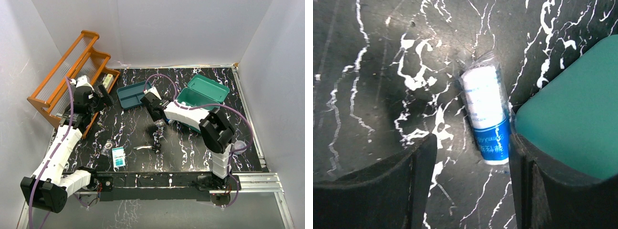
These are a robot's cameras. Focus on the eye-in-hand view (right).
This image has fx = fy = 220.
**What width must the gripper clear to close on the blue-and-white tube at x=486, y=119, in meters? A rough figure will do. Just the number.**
0.03

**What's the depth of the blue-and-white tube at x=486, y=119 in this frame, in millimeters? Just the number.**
175

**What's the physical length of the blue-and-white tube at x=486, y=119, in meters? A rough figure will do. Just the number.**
0.09

